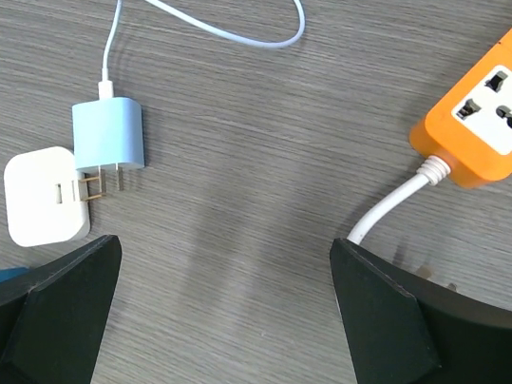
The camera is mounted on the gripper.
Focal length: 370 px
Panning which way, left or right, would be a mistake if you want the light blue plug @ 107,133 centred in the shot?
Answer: right
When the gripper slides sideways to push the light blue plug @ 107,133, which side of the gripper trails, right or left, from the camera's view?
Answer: right
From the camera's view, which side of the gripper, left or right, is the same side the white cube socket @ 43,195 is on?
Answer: left
